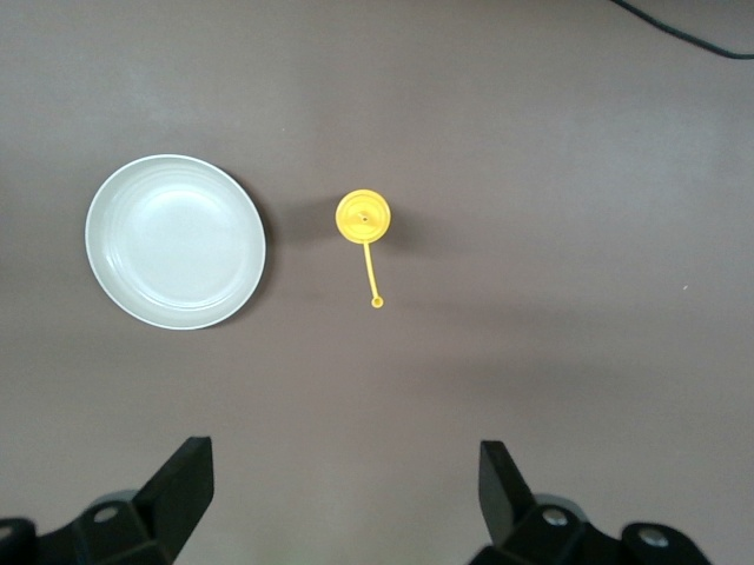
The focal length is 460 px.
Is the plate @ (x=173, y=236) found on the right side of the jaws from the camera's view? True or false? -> False.
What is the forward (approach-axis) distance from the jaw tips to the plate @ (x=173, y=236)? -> Approximately 37.7 centimeters.
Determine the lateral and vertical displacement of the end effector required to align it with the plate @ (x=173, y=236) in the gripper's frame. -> Left: 22.5 centimeters, then up: 7.3 centimeters.
